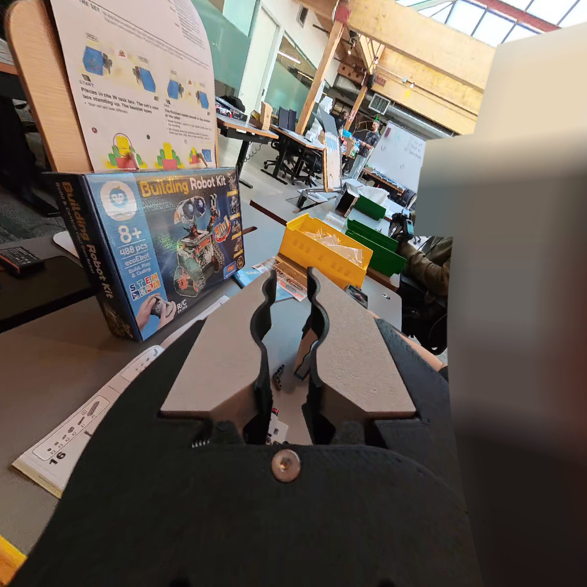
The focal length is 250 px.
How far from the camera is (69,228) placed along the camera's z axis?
0.955 ft

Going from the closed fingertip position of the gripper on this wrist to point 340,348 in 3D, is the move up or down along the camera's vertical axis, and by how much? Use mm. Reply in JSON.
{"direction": "down", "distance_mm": 33}

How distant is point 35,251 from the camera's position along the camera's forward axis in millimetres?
430

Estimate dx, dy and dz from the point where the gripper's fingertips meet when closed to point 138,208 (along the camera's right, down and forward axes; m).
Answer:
(-0.201, -0.096, 0.167)

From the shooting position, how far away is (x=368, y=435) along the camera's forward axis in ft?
0.21

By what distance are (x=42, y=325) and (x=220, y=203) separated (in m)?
0.33

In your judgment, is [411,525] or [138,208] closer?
[411,525]

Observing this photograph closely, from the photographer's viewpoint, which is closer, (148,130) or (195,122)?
(148,130)

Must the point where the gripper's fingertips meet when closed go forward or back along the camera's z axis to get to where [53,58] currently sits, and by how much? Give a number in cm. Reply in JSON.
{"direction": "forward", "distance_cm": 12.0}

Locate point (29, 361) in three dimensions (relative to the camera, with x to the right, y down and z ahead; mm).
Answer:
(-328, 85, 306)

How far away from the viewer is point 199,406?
65 millimetres

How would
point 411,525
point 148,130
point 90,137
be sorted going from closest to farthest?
point 411,525 → point 90,137 → point 148,130

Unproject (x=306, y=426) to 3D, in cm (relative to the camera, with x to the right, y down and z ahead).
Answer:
(2.0, 21.1, 39.2)

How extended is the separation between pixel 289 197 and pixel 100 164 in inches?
44.74

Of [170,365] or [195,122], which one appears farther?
[195,122]

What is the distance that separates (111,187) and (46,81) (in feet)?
0.43

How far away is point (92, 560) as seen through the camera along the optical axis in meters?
0.04

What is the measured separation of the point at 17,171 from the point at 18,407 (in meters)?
2.01

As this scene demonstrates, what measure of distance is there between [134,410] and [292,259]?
0.75 meters

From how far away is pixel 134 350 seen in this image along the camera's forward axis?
0.37m

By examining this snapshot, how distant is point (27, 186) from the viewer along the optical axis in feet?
4.96

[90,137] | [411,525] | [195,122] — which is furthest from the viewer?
[195,122]

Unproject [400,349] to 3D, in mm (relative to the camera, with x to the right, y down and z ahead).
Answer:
(35, 19, 82)

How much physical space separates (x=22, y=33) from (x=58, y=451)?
1.403 ft

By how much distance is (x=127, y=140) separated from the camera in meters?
0.37

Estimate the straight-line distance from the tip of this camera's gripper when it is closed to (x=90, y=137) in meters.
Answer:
0.37

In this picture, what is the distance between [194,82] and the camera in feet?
1.48
